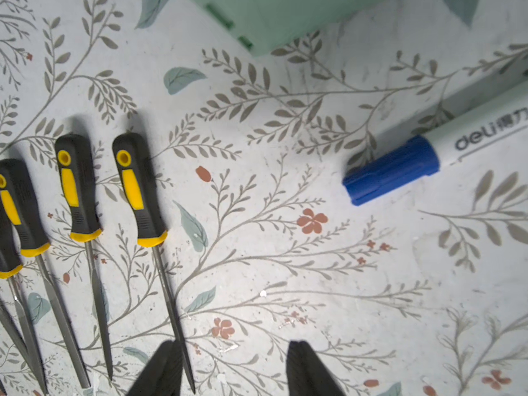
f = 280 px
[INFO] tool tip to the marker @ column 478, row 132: 4.8 in.
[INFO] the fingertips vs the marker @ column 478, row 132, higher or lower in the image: Lower.
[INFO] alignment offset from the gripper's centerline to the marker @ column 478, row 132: Right 3.7 in, then up 2.3 in.
